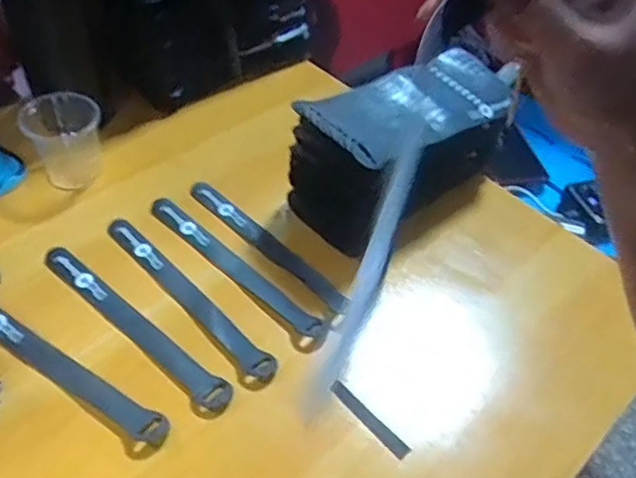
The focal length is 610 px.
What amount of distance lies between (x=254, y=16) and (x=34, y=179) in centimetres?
30.8

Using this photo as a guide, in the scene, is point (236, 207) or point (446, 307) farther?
point (446, 307)

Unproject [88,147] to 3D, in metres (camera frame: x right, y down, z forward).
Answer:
(-0.215, -0.086, 0.574)

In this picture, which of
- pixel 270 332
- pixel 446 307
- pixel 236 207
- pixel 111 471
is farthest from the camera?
pixel 446 307

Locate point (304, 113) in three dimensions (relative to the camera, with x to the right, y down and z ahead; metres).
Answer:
(-0.011, -0.099, 0.486)

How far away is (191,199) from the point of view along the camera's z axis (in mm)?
566

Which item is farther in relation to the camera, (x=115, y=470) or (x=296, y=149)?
(x=296, y=149)

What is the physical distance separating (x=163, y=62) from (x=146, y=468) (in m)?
0.406

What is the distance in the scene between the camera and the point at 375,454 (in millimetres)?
416

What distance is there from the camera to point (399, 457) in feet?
1.375

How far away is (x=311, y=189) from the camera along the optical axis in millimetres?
526

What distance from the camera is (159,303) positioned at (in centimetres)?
48.5

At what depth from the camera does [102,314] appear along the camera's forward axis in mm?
476

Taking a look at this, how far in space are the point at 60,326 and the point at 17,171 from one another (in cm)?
19.8

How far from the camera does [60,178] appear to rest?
1.901 ft

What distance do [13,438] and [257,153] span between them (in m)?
0.312

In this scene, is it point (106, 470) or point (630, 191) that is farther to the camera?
point (106, 470)

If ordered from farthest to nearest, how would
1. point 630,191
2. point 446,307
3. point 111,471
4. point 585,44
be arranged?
point 446,307, point 111,471, point 630,191, point 585,44

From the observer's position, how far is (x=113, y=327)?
1.534ft

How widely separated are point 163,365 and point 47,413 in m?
0.082

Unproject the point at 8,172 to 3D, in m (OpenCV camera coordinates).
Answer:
(-0.291, -0.063, 0.579)

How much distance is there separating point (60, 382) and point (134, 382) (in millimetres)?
52

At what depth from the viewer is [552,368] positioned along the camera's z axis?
0.491m
